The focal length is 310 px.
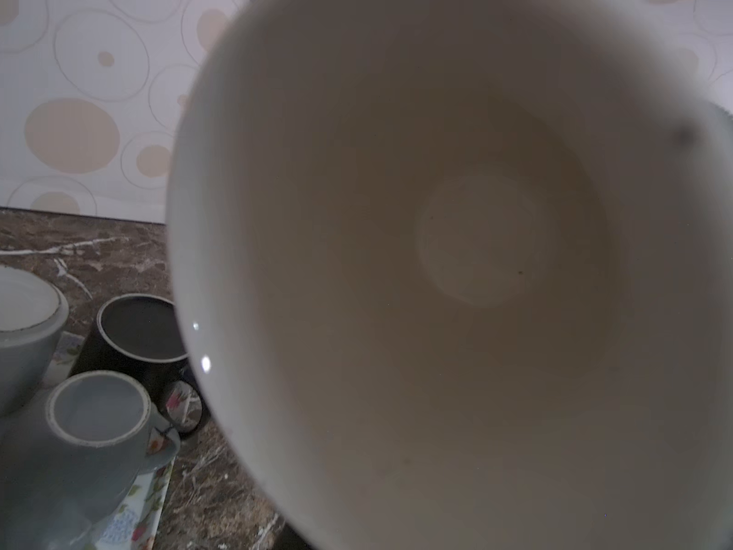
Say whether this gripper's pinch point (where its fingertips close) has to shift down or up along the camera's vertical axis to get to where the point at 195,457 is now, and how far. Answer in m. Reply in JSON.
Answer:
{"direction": "down", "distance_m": 0.120}

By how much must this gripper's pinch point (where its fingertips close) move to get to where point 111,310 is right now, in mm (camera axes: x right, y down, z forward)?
(-210, -24, 160)

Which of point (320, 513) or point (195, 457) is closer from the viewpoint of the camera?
point (320, 513)

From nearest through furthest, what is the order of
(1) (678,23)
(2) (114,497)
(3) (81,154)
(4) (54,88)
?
(2) (114,497)
(4) (54,88)
(3) (81,154)
(1) (678,23)

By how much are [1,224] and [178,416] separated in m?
0.315

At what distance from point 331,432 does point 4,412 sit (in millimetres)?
324

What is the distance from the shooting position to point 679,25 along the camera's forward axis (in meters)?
0.547

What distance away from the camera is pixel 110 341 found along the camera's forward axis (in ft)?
0.769

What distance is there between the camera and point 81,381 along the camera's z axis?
7.64 inches

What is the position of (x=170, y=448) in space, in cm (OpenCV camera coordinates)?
(-16.5, 13.6, 25.8)

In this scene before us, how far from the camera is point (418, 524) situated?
0.061 m

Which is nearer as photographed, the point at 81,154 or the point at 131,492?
the point at 131,492

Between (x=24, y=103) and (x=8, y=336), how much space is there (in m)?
0.338

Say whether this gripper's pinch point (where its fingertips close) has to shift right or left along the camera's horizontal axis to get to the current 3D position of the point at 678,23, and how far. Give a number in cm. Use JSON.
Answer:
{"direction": "right", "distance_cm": 55.6}

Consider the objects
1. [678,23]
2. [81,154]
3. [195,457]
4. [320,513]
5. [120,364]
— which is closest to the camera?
[320,513]

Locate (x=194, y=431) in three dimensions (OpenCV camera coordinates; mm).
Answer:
(-161, 136, 287)

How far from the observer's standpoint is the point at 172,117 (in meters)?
0.518

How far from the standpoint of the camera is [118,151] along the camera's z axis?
0.488 m

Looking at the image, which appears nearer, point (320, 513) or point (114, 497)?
point (320, 513)

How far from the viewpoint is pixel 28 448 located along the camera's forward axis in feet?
0.553

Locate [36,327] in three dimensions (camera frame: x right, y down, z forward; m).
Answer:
(-0.241, 0.036, 0.225)

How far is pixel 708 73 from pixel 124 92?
96.8cm

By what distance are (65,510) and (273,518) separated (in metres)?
0.186

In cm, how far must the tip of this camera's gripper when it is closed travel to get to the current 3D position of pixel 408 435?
2.0

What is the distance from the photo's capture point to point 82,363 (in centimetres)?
24.4

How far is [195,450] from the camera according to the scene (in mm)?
312

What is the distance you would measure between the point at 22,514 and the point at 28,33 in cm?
45.9
